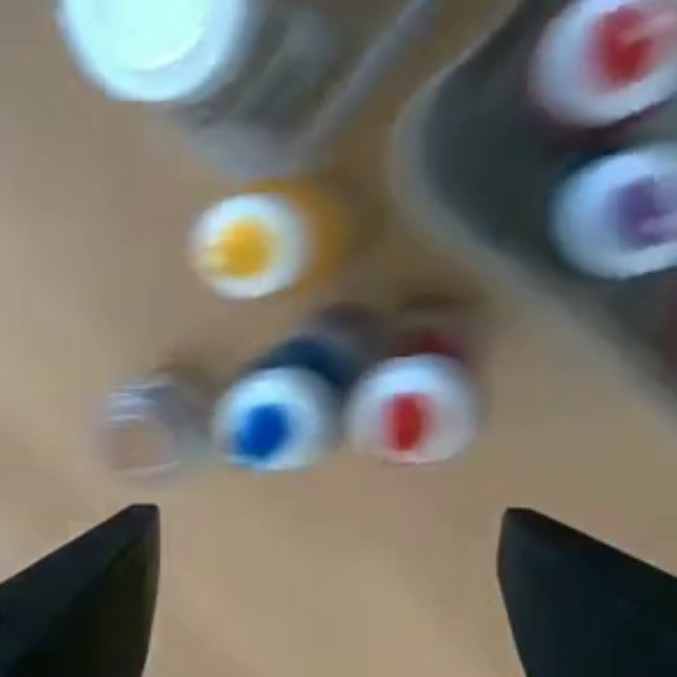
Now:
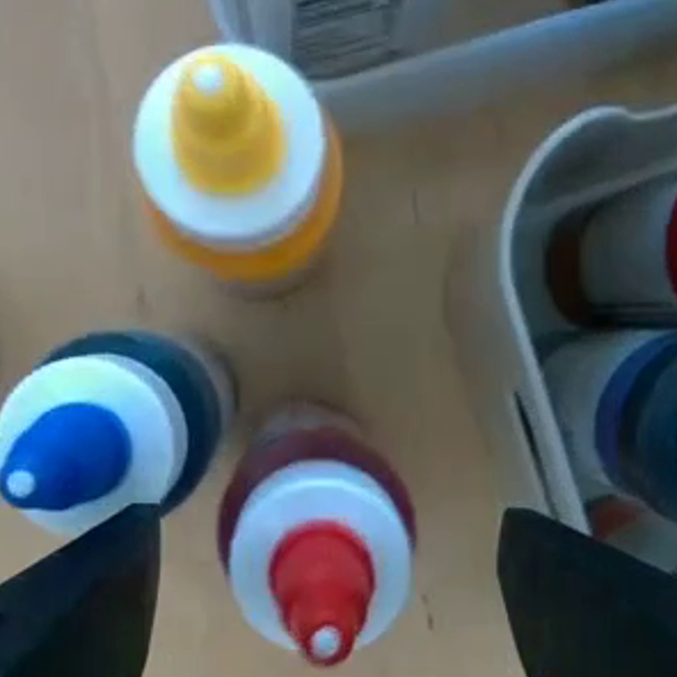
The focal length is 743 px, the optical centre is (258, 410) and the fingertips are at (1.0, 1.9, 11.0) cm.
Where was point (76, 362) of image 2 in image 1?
[248, 386]
